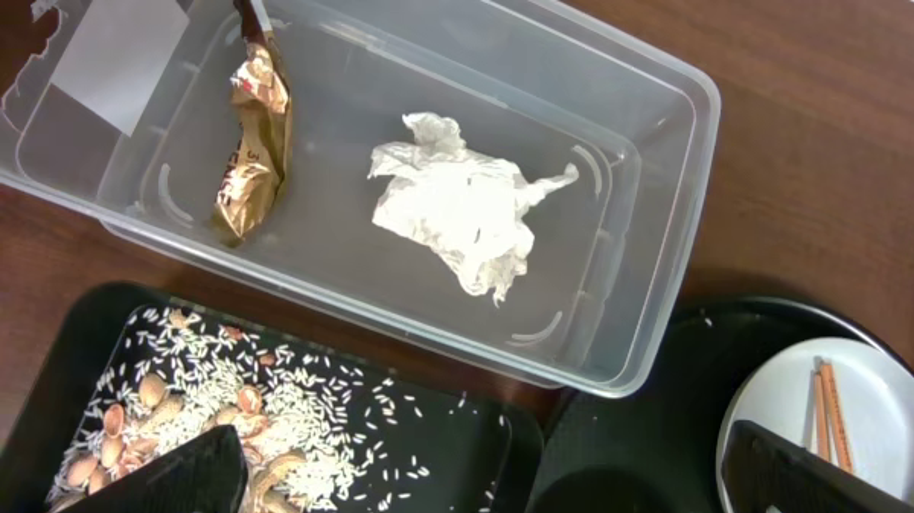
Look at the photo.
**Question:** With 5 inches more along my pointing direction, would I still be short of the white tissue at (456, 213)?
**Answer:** Yes.

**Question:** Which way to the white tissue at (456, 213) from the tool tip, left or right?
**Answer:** Left.

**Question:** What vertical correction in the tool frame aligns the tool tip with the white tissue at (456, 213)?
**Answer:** Down: 1.0 inches.

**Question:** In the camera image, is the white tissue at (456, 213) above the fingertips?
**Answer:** Yes.

